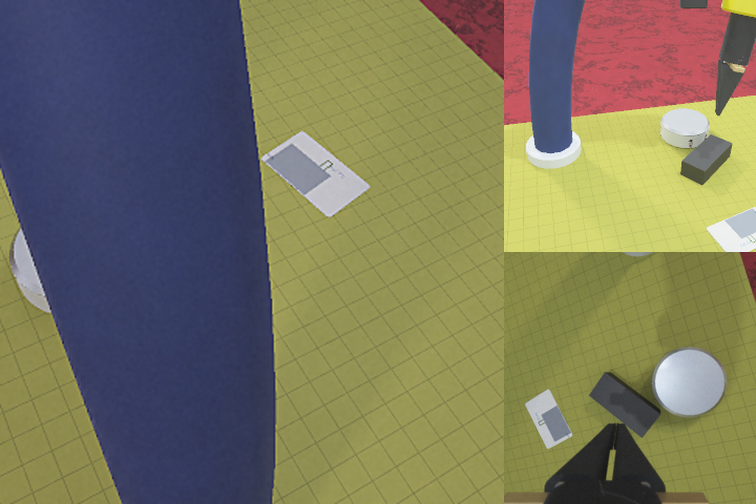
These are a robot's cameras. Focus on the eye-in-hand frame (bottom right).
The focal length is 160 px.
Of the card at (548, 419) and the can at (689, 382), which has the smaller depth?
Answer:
The can is closer to the camera.
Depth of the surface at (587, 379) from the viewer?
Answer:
I'd estimate 251mm.
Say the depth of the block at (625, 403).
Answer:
It's 213mm away.
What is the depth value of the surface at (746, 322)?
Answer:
211mm, roughly.
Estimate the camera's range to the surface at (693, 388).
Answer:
Depth: 191mm.
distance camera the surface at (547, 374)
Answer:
About 263mm.
